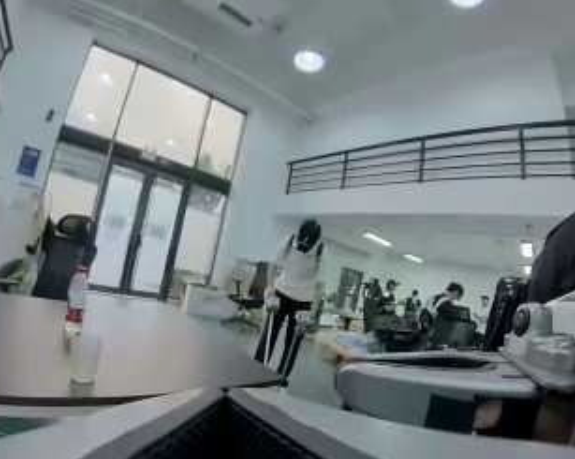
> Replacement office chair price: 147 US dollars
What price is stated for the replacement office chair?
147 US dollars
> Compare the depth of the brown worktop at 163,373 and the spot at 396,235; which is closer to the camera?
brown worktop at 163,373
> From the camera's point of view, is the cup at 81,358 or the spot at 244,162 farther away?
spot at 244,162
> How far into the scene is the spot at 251,51, counting from the camera in meters? Number only.
5.31
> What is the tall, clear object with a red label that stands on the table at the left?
A plastic bottle
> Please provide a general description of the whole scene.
The photo shows a bright, high-ceilinged indoor workspace with tall glass doors and a black-railed upper level. A person in a white top and dark cap stands near the centre, looking down and holding a device in each hand, while several other people are in the background. A table is in the left foreground, and pale grey equipment is at the right.
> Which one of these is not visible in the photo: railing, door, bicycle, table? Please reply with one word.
Bicycle
